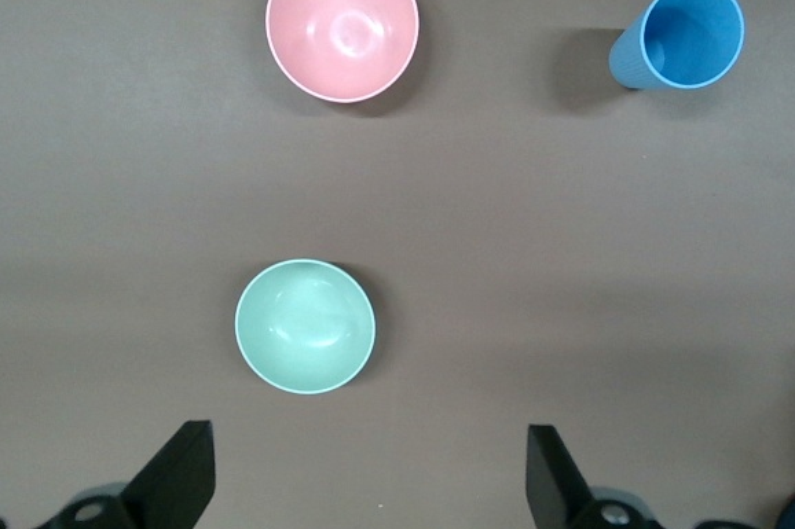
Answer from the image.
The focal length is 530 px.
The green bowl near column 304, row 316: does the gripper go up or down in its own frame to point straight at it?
down
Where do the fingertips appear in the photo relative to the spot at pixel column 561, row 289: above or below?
below
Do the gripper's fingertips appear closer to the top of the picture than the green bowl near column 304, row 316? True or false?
false
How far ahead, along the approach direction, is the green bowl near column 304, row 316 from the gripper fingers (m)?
0.394
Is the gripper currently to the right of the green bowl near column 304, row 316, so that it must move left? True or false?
true
